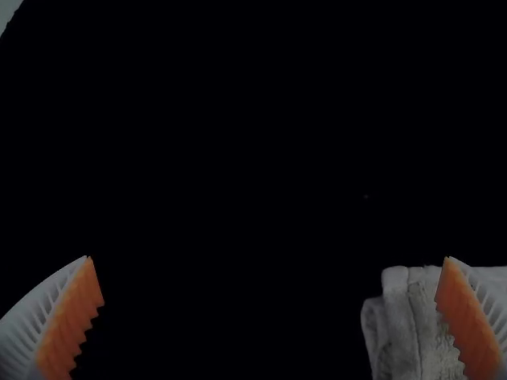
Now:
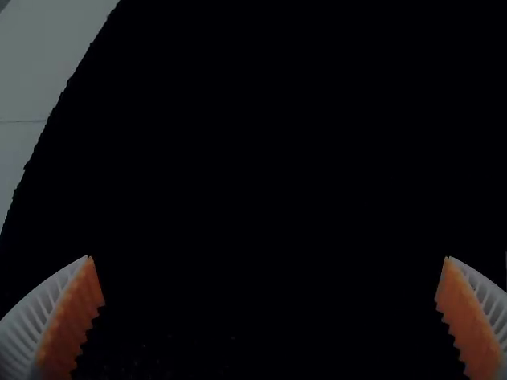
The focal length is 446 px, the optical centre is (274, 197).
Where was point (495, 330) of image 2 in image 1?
on the gripper
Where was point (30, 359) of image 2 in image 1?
on the gripper
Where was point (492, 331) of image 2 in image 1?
on the gripper
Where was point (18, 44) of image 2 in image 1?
out of view
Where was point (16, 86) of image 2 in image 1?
out of view
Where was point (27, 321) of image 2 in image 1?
on the gripper
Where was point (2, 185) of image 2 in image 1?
out of view
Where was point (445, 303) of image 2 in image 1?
on the gripper
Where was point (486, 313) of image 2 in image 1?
on the gripper
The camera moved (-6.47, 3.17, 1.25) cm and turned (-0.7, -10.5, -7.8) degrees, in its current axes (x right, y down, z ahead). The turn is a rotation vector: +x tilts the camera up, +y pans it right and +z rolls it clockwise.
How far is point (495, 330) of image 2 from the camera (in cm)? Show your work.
In image 1: it moves with the camera, so can't triangulate
Depth by eye: about 9.0 cm
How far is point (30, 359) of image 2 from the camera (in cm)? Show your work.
In image 1: it moves with the camera, so can't triangulate
Depth by eye: about 8.1 cm
